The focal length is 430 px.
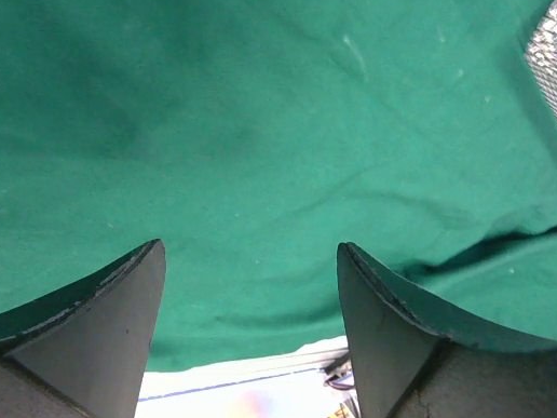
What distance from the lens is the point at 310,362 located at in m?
0.55

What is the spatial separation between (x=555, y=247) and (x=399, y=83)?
0.44 m

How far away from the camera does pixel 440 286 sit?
444mm

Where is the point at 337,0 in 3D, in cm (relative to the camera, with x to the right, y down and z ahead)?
(2.1, -7.3, 14.7)

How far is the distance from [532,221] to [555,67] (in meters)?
0.29

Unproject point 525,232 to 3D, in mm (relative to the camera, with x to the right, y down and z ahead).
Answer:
(271, 26, 471)

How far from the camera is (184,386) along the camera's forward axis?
1.343 feet

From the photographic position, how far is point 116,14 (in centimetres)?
11.9

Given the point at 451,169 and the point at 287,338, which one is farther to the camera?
the point at 287,338

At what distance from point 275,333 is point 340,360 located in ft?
0.92

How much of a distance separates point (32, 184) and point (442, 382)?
14.8cm

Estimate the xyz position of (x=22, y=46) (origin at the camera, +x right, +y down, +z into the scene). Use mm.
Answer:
(-72, -45, 115)

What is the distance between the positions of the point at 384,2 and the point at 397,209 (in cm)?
16.4

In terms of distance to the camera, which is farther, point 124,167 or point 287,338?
point 287,338

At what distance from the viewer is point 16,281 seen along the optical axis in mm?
188

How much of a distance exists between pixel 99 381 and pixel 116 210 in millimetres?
101

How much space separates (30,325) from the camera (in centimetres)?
7.4

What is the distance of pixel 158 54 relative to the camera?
0.13 metres

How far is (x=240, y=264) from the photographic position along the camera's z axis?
0.865 ft

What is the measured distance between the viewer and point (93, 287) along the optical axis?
0.10 m

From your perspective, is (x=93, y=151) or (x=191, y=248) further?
(x=191, y=248)

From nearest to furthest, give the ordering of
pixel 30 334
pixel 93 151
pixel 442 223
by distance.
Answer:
pixel 30 334, pixel 93 151, pixel 442 223

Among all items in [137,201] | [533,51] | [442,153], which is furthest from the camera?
[442,153]
